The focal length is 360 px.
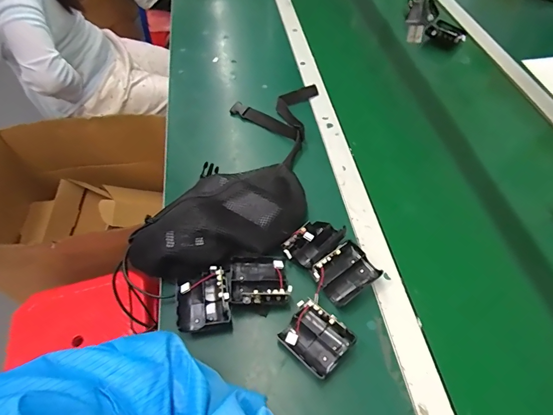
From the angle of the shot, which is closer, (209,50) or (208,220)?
(208,220)

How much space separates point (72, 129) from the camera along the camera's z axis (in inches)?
44.49

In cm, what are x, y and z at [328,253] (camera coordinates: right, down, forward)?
(7.1, 6.4, 50.1)

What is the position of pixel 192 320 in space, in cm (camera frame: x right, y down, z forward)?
(-11.0, 14.9, 47.9)

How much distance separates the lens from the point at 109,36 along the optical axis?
1173 millimetres

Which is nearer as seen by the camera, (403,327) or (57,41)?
(403,327)

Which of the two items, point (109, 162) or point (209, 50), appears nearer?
point (209, 50)

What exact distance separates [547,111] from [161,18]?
1.584 metres

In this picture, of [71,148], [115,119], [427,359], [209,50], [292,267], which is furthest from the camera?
[71,148]

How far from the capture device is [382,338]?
470mm

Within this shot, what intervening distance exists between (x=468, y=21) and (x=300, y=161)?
651 millimetres

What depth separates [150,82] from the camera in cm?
113.9

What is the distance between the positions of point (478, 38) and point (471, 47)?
3.3 centimetres

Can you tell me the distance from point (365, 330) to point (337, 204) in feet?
0.695

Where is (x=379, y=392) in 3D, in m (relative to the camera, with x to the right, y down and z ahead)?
(0.122, 0.221, 0.435)

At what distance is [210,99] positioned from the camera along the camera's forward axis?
0.830 metres

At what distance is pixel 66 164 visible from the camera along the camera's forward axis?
1275 millimetres

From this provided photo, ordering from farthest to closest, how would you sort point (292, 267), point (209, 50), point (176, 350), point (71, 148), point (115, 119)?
1. point (71, 148)
2. point (115, 119)
3. point (209, 50)
4. point (292, 267)
5. point (176, 350)

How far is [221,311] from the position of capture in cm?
48.3

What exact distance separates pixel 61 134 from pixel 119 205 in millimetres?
366

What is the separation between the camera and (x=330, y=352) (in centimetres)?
45.4

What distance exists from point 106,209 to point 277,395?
775mm

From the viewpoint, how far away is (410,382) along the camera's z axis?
1.440ft
